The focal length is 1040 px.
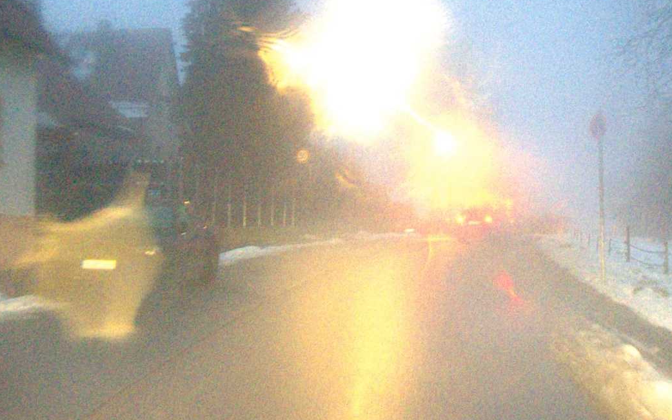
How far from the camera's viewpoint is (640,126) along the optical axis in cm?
1675

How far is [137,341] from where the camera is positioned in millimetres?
10947

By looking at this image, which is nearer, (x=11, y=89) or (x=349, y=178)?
(x=11, y=89)

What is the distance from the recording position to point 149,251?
53.8 ft

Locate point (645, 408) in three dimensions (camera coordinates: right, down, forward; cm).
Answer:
(209, 127, 702)

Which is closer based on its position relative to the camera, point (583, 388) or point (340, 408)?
point (340, 408)

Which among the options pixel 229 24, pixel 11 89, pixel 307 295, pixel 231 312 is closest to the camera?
pixel 231 312

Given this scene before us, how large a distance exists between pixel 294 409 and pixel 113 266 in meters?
9.29

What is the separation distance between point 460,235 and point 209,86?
1297 cm

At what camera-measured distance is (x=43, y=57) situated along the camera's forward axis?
22.1 m

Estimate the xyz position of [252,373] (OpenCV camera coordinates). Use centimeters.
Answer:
(-71, 133, 891)

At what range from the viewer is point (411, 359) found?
9.97 m

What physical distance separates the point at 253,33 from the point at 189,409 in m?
36.9

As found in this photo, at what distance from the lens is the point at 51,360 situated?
971 centimetres

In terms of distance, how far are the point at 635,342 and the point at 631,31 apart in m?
4.90

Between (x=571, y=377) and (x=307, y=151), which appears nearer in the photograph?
(x=571, y=377)

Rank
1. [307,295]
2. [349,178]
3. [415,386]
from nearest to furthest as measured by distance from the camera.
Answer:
[415,386], [307,295], [349,178]

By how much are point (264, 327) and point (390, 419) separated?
4.84m

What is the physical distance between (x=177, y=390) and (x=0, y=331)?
14.4ft

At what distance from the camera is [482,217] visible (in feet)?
153

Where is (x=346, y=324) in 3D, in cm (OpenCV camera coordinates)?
(13, 131, 1258)

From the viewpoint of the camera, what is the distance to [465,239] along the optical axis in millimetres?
46978

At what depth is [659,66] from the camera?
13674mm
